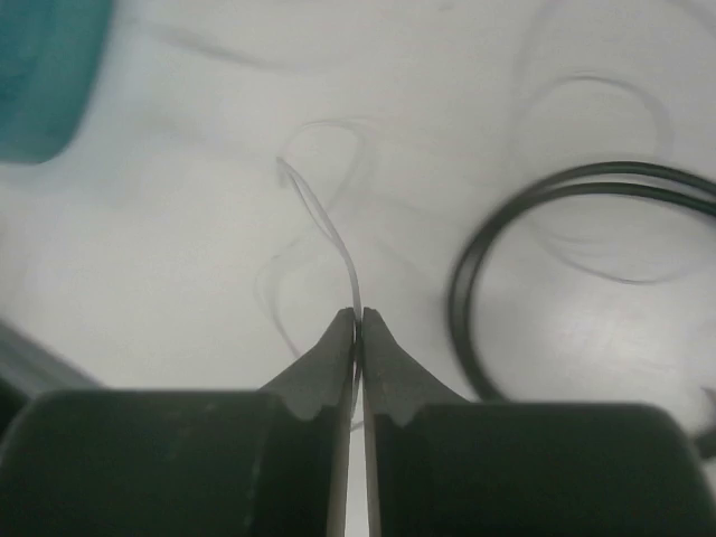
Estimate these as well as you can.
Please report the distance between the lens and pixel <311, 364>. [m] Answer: 0.096 m, roughly.
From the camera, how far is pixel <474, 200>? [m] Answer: Close to 0.241 m.
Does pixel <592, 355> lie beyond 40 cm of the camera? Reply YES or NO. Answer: NO.
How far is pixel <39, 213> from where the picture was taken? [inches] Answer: The camera is 14.6 in from pixel <39, 213>.
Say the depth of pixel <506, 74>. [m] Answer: Somewhere near 0.238 m.
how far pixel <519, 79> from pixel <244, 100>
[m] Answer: It's about 0.178 m.
